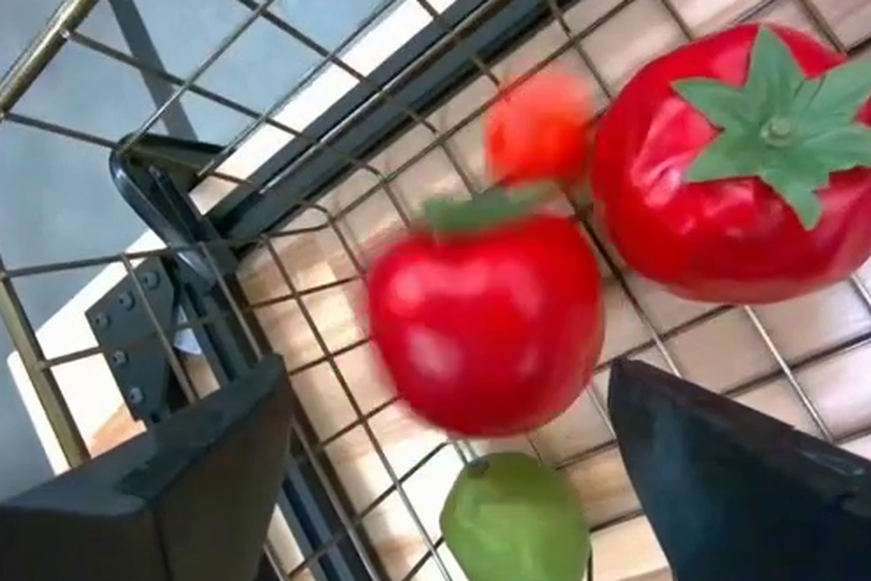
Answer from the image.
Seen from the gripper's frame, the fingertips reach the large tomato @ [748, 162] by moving 63 mm to the right, 38 mm up and 25 mm forward.
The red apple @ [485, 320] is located 41 mm from the end effector's fingertips.
